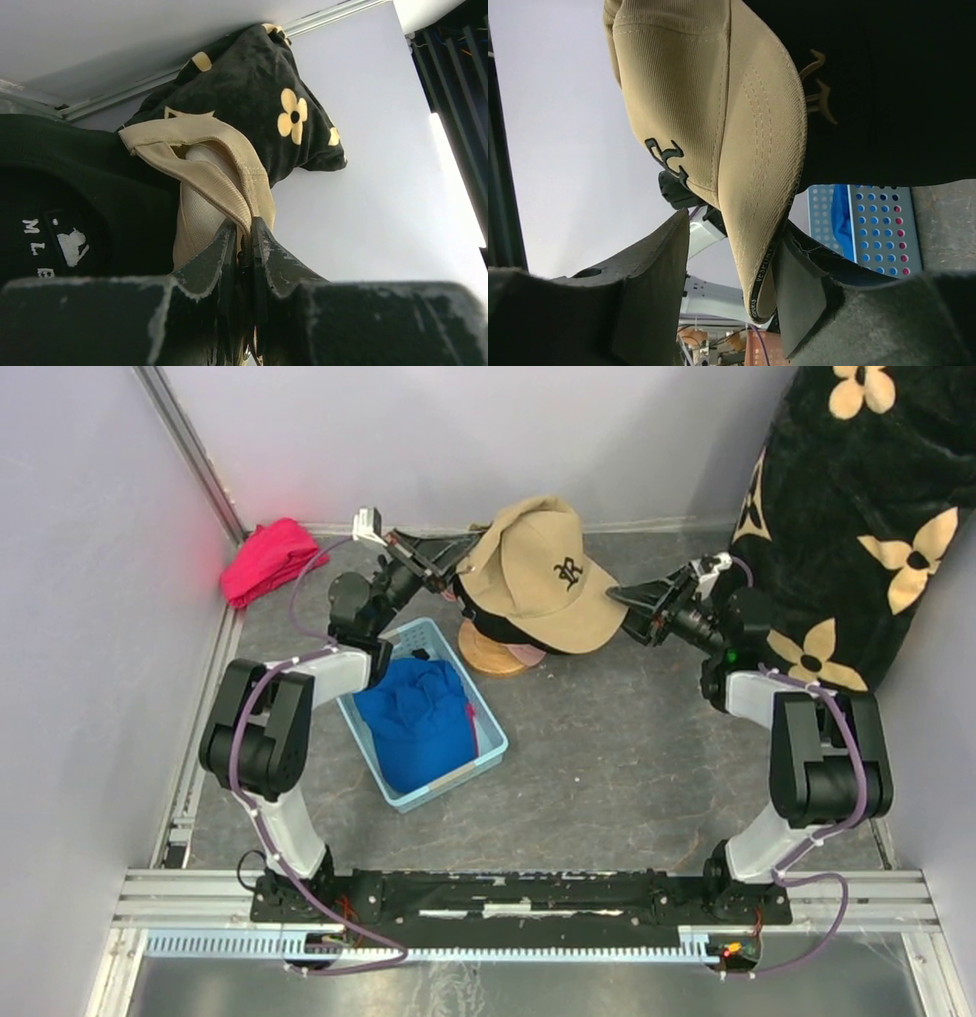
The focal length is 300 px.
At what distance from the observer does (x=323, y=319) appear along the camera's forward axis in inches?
1.22

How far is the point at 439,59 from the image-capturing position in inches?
82.13

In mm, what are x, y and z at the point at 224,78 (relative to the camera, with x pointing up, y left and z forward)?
(210, 49, 599)

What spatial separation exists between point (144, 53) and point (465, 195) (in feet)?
8.85

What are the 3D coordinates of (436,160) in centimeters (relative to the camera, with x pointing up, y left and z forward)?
(6.0, -53.1, 83.4)

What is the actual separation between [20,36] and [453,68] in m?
2.52

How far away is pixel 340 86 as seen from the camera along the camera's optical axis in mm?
812

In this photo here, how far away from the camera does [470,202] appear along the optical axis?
2.40 m

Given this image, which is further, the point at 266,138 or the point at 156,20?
the point at 266,138

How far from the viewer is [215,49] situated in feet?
2.26

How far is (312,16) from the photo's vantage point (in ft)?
2.58

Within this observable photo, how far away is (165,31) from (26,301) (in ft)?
2.04

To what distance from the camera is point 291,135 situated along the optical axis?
63.6 cm

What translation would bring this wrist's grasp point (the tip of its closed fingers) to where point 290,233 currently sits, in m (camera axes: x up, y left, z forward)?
(-0.118, -0.113, 0.651)

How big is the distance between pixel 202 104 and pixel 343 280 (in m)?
0.60

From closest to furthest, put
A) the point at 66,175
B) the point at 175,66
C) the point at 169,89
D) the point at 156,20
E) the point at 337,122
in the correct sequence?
the point at 66,175, the point at 156,20, the point at 169,89, the point at 175,66, the point at 337,122

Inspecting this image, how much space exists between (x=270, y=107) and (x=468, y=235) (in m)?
0.70

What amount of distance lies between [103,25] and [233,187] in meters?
0.46

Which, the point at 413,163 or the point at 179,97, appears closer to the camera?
the point at 179,97

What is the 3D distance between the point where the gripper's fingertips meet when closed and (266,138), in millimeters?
470

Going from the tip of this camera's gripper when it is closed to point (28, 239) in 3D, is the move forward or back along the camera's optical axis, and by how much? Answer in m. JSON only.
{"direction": "back", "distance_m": 0.034}

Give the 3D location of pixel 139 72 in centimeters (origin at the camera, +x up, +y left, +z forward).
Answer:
(26.1, 26.1, 70.5)

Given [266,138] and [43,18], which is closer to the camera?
[43,18]

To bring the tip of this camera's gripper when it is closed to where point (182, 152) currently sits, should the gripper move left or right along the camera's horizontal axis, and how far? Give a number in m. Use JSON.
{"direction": "left", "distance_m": 0.033}

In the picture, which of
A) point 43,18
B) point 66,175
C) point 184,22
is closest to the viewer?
point 66,175

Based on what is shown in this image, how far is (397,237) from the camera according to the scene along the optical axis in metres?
0.82

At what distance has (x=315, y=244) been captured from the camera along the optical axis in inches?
31.72
